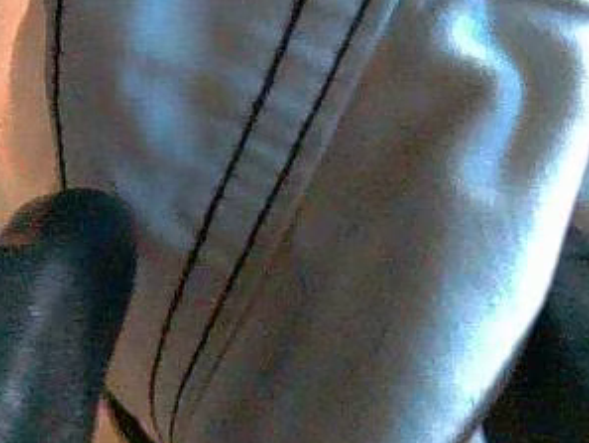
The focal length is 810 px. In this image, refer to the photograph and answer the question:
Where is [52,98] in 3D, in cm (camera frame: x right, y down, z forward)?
(-3.2, -1.6, 10.4)

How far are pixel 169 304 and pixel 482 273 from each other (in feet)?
0.160

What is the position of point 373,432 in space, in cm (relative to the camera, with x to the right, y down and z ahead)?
(0.7, 1.8, 7.2)

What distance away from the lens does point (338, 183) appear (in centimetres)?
8.8

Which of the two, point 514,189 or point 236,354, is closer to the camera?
point 514,189

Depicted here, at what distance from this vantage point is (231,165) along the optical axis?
94 mm

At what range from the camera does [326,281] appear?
89 millimetres

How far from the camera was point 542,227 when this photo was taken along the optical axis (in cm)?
7.2

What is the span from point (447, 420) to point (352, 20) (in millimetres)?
39

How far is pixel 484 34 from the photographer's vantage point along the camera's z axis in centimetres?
7.6

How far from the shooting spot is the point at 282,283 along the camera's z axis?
9.8 centimetres

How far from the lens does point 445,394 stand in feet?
0.228

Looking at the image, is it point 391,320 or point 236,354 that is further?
point 236,354

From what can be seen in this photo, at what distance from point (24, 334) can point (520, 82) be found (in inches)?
1.94

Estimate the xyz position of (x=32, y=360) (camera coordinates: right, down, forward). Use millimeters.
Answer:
(-22, 12, 66)

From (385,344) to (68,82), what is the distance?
0.171ft

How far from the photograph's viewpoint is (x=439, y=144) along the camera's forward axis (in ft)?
0.254

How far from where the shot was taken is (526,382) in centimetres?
7.6

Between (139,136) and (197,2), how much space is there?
0.018m

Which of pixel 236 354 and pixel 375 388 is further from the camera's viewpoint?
pixel 236 354
